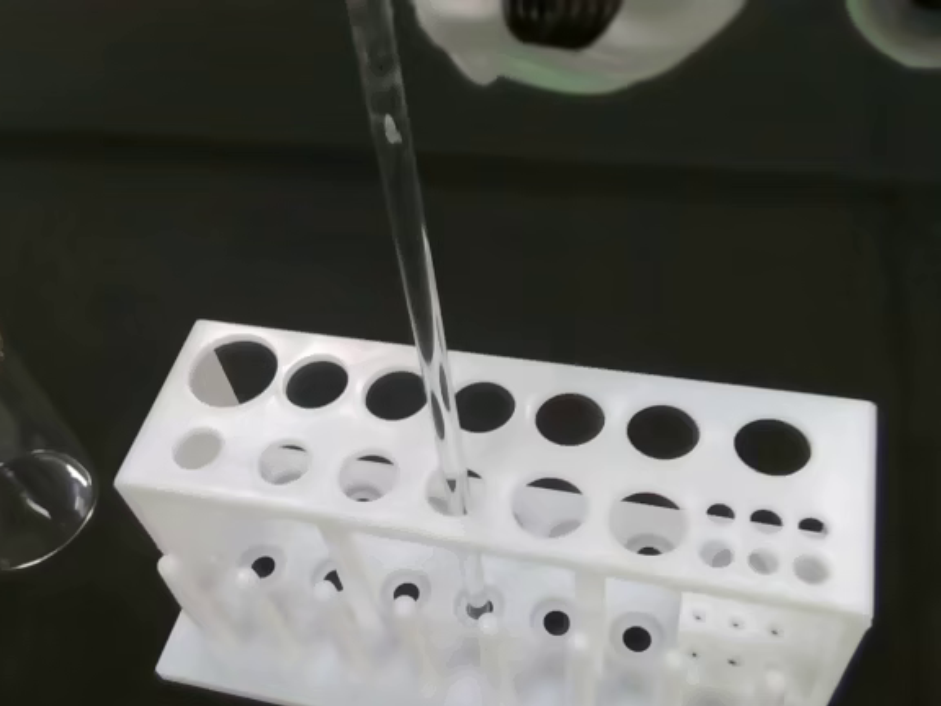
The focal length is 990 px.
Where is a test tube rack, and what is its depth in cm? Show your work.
Location: (685, 522)
Edges: (138, 517), (871, 606)
Apparent size = sqrt((871 - 138)^2 + (606 - 517)^2) = 738 px
Physical size: about 22.8 cm
Distance from the camera = focal length * physical size / apparent size = 990 * 22.8 / 738 = 30.6 cm
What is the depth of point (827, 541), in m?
0.28
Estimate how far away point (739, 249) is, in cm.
46.8
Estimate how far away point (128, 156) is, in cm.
56.8
